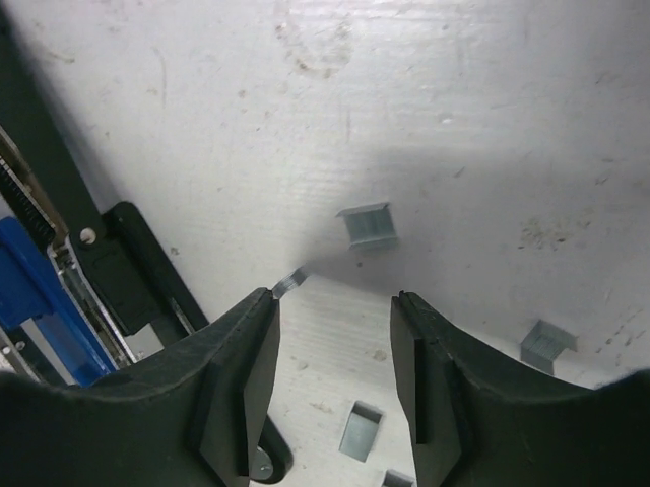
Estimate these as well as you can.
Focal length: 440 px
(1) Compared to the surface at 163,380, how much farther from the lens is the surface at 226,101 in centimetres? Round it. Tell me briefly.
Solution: Depth difference is 7 cm.
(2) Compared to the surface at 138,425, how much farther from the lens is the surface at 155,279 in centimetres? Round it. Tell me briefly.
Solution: Depth difference is 14 cm.
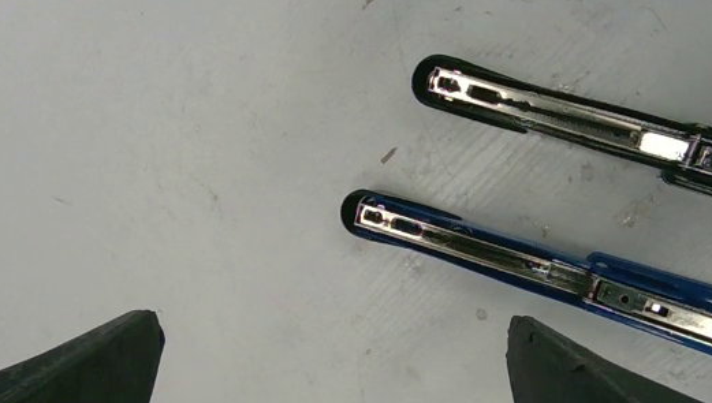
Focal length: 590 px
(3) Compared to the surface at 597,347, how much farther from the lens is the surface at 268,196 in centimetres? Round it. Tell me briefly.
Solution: Depth difference is 6 cm.
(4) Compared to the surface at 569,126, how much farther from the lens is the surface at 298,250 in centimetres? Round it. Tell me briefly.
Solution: Depth difference is 8 cm.
